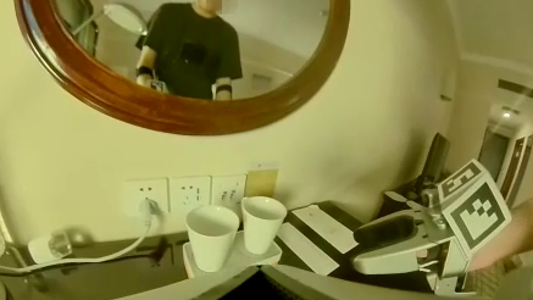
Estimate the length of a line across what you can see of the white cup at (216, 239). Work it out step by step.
Real size ≈ 6.5 cm
Edge pixels: (189, 239), (233, 239)
Apparent size = 233 − 189 = 44 px
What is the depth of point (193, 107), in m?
0.324
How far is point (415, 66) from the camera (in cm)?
81.4
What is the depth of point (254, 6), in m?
0.315
